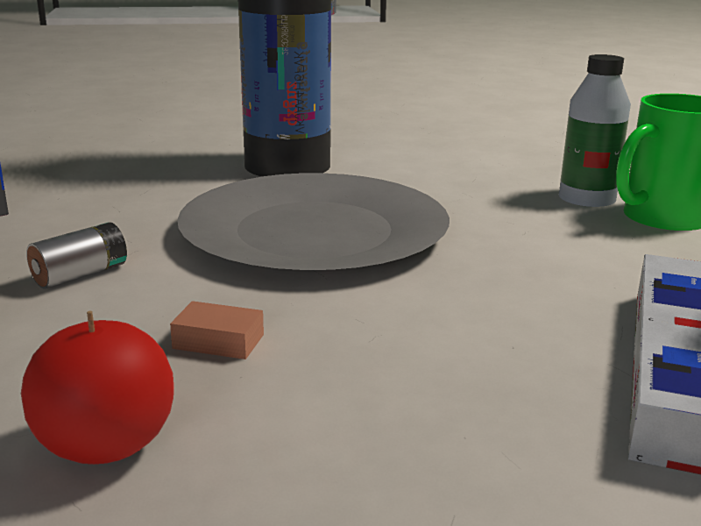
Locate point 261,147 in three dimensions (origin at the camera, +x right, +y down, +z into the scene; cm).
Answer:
(-8.6, -11.2, 80.8)

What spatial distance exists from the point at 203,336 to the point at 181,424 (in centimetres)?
7.5

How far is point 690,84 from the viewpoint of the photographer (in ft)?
4.12

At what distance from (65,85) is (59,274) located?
0.70 meters

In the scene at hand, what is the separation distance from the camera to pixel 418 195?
0.73 metres

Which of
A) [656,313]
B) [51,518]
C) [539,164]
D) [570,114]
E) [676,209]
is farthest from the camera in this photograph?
[539,164]

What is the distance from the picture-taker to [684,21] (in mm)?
1898

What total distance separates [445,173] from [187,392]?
448 mm

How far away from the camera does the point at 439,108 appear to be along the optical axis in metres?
1.09

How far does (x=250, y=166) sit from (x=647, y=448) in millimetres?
521

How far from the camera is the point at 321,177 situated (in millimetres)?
775

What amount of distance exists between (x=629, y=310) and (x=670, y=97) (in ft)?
0.84

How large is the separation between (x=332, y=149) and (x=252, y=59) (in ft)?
0.54

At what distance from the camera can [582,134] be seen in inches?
28.90

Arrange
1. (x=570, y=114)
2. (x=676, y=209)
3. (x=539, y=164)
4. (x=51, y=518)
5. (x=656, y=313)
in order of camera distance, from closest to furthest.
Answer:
(x=51, y=518), (x=656, y=313), (x=676, y=209), (x=570, y=114), (x=539, y=164)

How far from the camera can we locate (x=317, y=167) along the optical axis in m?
0.82

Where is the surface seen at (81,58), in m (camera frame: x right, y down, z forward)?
(-0.447, -0.339, 1.381)

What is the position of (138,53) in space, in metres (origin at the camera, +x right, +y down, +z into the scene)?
(-0.364, -0.358, 1.426)

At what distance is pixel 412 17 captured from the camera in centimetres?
188.8

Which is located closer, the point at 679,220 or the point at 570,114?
the point at 679,220

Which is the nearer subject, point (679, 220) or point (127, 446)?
point (127, 446)

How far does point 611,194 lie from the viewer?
0.75m
